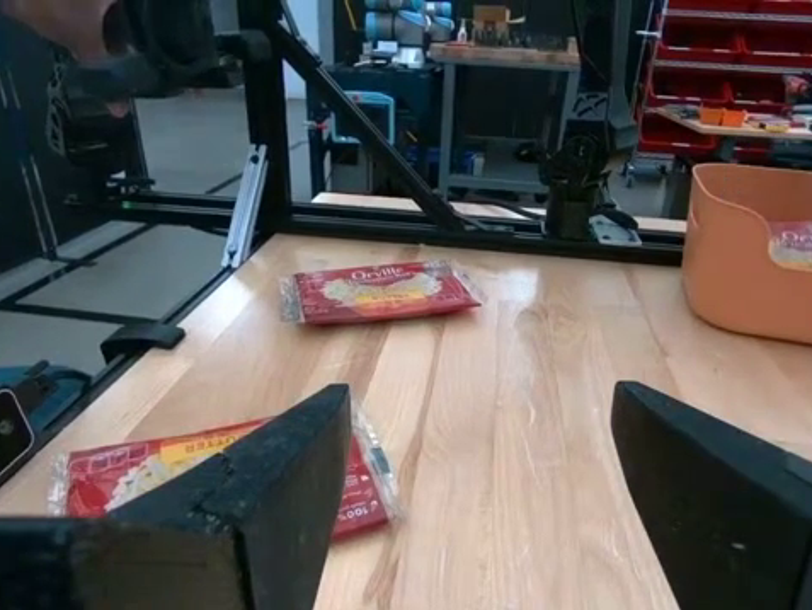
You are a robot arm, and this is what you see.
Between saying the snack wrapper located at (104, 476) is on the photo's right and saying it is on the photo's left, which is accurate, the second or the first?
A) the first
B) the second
B
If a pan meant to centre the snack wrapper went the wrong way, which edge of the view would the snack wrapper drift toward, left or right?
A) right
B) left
B
